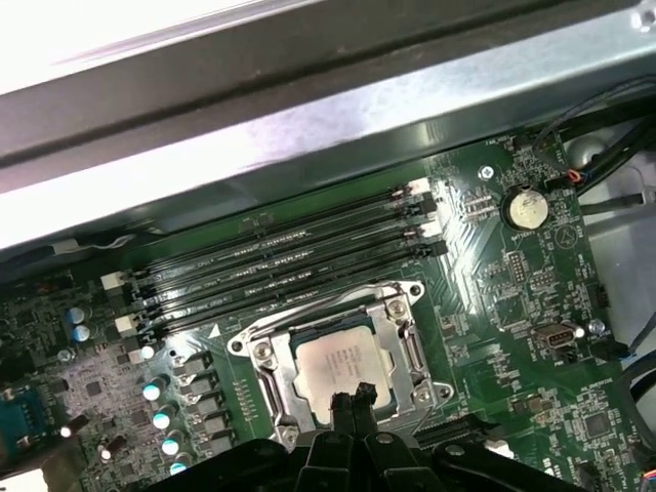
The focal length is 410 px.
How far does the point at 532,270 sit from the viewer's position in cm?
21.3

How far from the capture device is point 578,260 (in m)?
0.214

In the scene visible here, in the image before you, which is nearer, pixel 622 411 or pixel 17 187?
pixel 17 187

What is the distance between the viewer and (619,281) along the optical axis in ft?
0.752

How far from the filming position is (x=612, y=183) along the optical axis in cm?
22.9

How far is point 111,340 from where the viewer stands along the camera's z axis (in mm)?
203

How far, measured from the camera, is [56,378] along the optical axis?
0.667 ft

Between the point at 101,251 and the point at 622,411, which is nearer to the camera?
the point at 101,251

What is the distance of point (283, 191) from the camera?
180 mm

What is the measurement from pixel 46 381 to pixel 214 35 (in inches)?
8.61

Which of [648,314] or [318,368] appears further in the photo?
[648,314]

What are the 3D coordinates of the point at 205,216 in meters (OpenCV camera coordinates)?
(-0.059, -0.017, 0.198)

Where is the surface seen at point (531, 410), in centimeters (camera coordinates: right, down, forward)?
(10.9, 8.5, 21.4)

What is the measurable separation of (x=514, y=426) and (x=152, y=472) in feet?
0.629

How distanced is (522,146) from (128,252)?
0.208 m

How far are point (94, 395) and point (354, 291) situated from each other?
0.141 metres

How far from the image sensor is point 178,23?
0.217 meters
